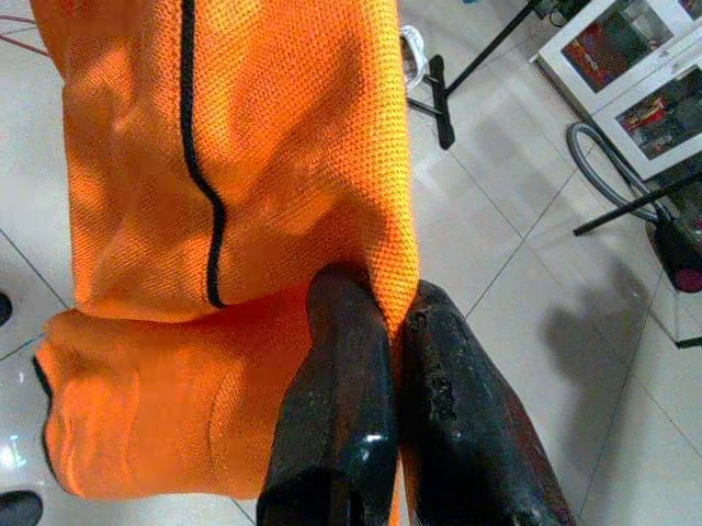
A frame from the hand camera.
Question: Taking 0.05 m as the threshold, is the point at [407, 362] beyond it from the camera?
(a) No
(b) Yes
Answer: (b) Yes

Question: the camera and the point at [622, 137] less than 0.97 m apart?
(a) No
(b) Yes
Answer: (a) No

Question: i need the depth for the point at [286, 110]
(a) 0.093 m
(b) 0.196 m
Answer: (a) 0.093 m

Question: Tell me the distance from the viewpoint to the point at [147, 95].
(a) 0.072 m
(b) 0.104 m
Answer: (b) 0.104 m

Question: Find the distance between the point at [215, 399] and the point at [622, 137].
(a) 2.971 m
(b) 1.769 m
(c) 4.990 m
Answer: (b) 1.769 m

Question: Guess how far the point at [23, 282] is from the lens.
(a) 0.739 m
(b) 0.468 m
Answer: (a) 0.739 m

